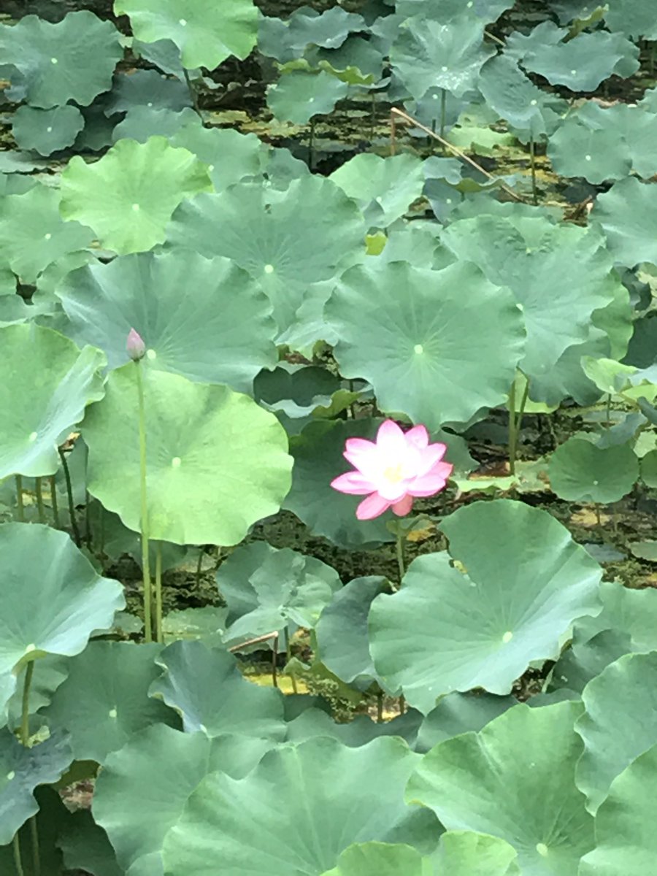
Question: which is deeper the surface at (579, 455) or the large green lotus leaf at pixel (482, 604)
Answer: From the camera's viewpoint, the farther of the surface at (579, 455) and the large green lotus leaf at pixel (482, 604) is the surface at (579, 455).

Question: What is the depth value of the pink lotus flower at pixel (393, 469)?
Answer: The estimated depth of the pink lotus flower at pixel (393, 469) from the camera is 3.52 m.

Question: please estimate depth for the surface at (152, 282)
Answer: The surface at (152, 282) lies at roughly 3.97 m from the camera.

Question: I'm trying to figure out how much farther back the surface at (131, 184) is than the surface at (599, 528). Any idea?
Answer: The depth gap between the surface at (599, 528) and the farther surface at (131, 184) is 0.74 m.

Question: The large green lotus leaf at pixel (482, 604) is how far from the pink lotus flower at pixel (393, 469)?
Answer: The Euclidean distance from the pink lotus flower at pixel (393, 469) to the large green lotus leaf at pixel (482, 604) measures 0.33 m.

